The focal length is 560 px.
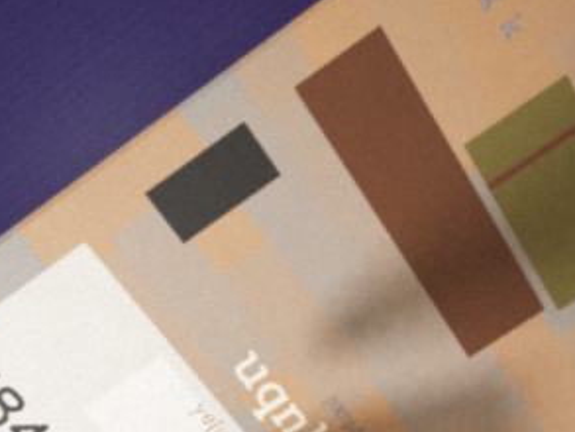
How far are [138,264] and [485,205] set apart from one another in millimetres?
107

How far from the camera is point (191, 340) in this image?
17.2cm

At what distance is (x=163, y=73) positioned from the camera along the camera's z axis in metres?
0.93

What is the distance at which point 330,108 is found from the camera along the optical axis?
163 mm

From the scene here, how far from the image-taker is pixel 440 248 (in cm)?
17.3

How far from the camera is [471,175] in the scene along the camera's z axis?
0.17 metres

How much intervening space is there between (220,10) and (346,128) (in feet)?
2.70

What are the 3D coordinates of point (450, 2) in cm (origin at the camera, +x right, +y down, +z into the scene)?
(4.5, -5.8, 16.0)

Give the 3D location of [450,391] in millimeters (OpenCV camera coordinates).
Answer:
(54, 59, 182)

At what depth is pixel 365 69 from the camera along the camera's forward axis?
6.37 inches

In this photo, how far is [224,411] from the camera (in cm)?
17.7

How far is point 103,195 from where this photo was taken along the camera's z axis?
6.42 inches

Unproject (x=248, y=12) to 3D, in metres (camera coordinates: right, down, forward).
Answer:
(-0.063, -0.319, 0.927)

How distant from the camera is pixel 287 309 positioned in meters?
0.17
